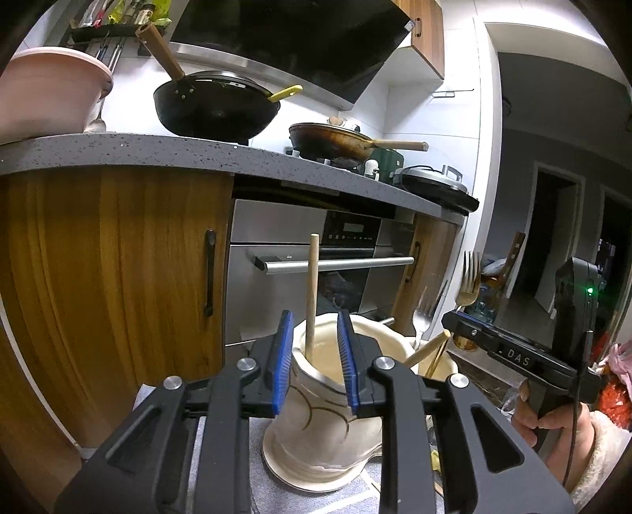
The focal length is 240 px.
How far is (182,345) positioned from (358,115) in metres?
1.314

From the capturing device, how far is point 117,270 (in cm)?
28.1

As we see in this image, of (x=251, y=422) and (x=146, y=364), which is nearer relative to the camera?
(x=251, y=422)

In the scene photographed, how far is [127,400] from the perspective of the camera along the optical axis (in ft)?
1.082

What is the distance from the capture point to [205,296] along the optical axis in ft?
1.274

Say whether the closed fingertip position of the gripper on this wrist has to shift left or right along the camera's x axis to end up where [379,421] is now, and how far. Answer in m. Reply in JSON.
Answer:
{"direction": "right", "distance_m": 0.040}

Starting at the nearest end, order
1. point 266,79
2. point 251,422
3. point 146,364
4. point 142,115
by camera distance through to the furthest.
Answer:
1. point 251,422
2. point 146,364
3. point 142,115
4. point 266,79

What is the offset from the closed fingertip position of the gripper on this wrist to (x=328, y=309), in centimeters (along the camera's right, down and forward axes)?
(3.8, 9.2, 47.2)

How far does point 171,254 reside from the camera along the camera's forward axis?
33.2 cm

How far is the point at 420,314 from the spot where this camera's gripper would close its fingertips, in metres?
0.151

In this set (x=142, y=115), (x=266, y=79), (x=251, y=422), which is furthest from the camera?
(x=266, y=79)

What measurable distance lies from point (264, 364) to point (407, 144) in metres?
0.739

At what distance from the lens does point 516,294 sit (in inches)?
101.48

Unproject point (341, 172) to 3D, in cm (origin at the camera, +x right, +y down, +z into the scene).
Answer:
(5.5, -16.8, 45.1)

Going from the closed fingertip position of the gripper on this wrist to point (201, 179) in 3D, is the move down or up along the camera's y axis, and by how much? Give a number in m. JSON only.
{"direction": "up", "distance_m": 0.156}

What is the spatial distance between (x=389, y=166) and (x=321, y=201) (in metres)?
0.769

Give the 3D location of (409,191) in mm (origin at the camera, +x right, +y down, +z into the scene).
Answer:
(372, -262, 865)

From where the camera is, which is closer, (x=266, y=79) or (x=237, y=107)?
(x=237, y=107)

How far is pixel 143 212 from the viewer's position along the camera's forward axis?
286mm

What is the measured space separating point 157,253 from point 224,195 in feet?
0.461

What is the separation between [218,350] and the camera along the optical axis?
17.26 inches

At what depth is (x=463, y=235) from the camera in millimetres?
975

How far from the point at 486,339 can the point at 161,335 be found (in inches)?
18.21

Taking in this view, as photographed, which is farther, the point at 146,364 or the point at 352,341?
the point at 146,364

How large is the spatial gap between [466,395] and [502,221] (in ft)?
11.941

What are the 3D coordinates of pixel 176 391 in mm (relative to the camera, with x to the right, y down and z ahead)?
(-47, 45, 65)

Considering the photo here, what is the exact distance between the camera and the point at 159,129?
25.61 inches
